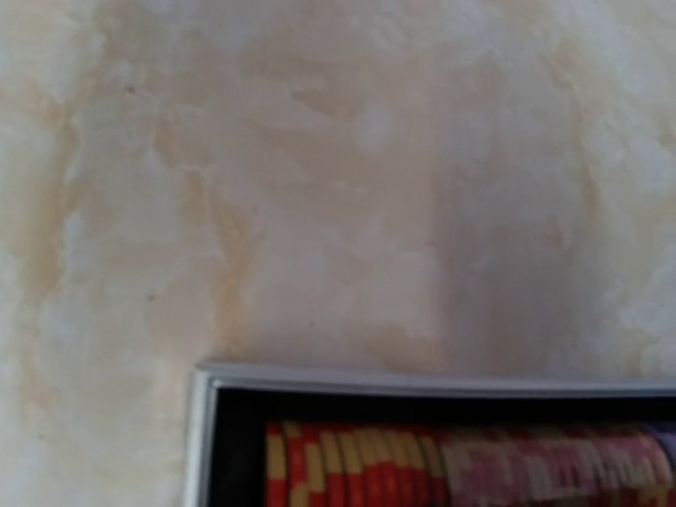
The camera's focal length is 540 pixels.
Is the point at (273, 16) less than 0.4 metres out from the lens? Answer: yes
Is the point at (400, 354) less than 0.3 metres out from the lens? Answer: yes
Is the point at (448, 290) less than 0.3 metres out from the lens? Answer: yes
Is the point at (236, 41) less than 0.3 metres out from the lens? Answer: yes
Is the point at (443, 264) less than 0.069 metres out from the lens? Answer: no
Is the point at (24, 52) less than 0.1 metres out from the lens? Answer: no
